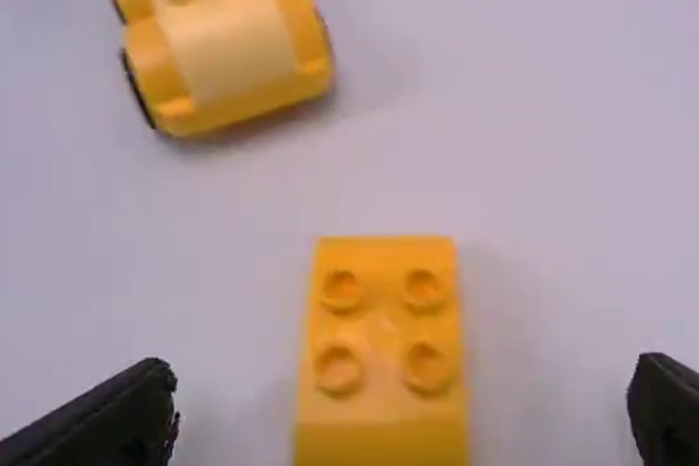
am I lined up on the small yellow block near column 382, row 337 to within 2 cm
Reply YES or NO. YES
